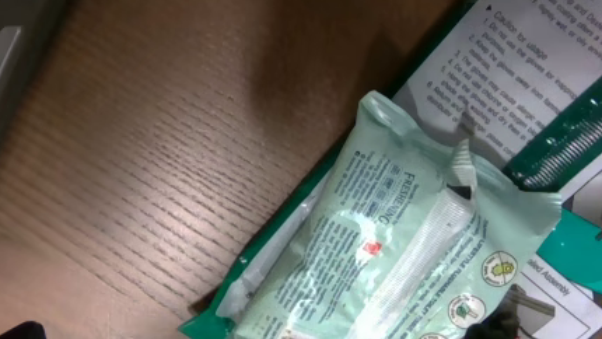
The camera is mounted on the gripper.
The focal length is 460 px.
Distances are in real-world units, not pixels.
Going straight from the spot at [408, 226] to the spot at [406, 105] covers 4.6 cm.
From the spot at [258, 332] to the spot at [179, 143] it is 8.6 cm.
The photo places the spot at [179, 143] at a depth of 19.4 cm.
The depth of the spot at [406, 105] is 17.8 cm.
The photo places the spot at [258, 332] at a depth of 17.8 cm.
